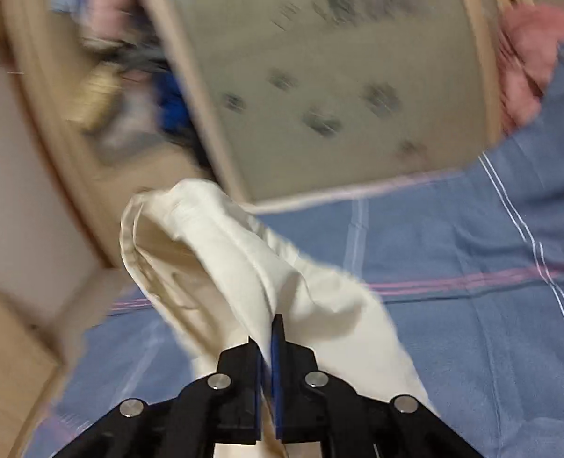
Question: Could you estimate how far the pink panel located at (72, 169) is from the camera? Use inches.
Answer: not in frame

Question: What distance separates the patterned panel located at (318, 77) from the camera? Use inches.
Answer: 24.9

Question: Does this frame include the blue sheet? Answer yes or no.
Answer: yes

